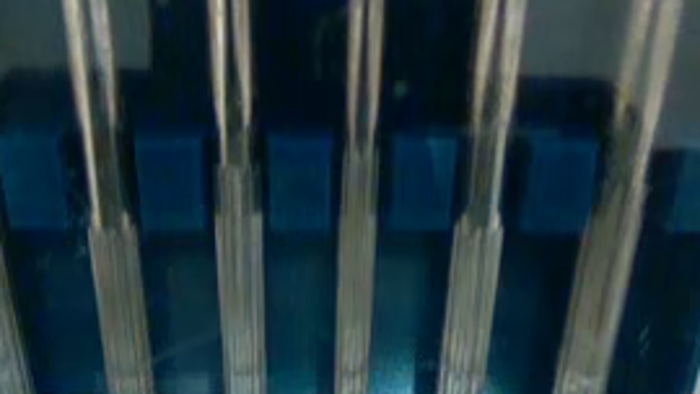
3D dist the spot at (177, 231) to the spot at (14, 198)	1.3 centimeters.
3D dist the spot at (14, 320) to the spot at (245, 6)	3.3 centimeters.
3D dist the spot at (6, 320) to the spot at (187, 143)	2.3 centimeters.
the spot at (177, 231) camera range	6.8 centimeters.
